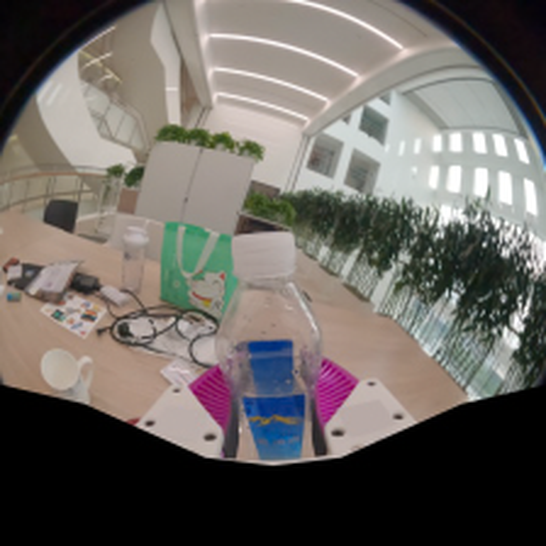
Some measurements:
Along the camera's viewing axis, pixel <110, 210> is 8.6 feet out.
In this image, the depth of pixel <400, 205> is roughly 7.7 feet.
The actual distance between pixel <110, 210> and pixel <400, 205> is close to 14.3 feet.
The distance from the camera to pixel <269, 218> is 9.6 feet.
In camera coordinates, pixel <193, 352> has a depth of 1.5 feet.
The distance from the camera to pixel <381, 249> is 8.4 feet.
